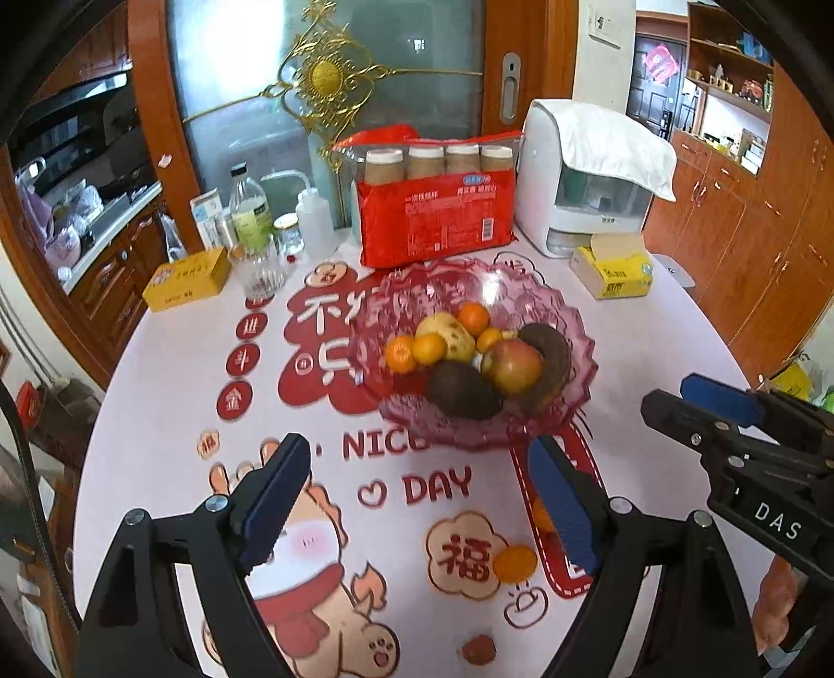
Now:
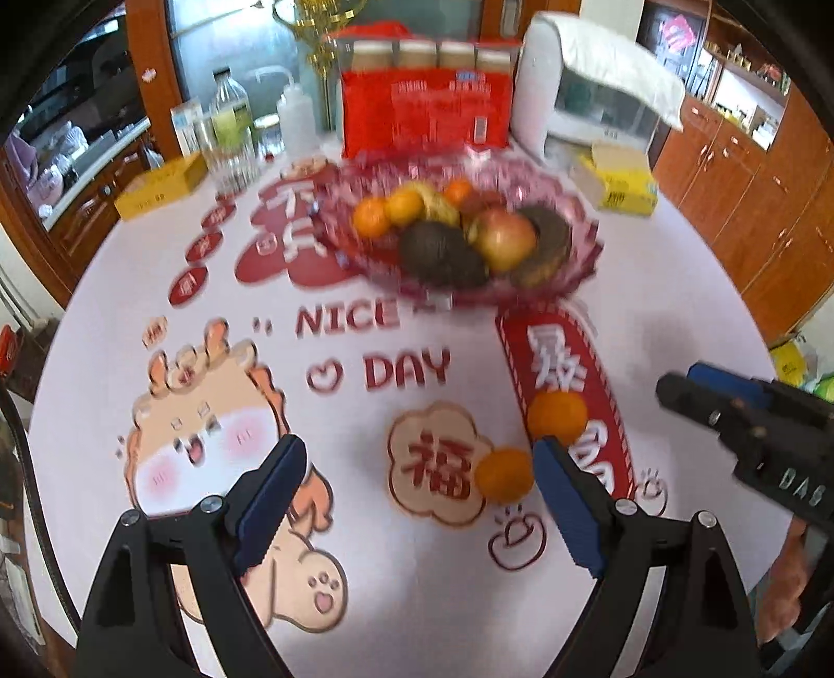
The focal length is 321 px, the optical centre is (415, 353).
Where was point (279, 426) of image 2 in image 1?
[338, 533]
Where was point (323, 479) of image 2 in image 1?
[377, 572]
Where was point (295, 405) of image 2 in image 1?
[350, 518]
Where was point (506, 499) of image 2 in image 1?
[517, 579]
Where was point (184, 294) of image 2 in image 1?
[231, 408]
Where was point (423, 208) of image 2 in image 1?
[445, 347]
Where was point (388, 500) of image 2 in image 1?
[428, 585]
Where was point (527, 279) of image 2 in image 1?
[534, 406]
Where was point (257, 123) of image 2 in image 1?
[277, 223]
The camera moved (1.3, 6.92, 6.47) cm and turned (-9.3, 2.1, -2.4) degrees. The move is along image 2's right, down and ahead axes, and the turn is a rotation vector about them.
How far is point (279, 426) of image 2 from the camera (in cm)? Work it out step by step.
Match in image 1: (338, 533)
Lens distortion: too large to triangulate
Estimated depth ≈ 22.5 cm
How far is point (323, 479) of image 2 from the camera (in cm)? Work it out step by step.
Match in image 1: (377, 572)
Lens distortion: too large to triangulate
Estimated depth ≈ 20.8 cm
